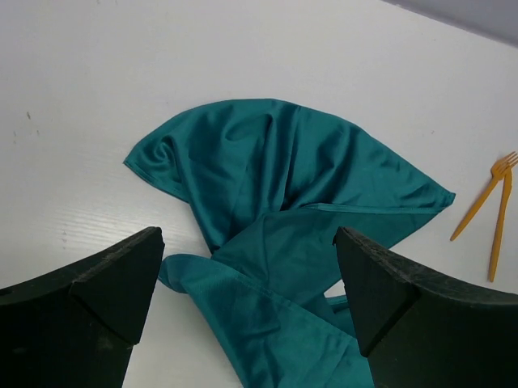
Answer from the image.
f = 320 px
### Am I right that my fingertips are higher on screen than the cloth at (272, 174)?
no

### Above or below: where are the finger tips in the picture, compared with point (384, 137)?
below

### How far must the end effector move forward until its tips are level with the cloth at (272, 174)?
roughly 7 in

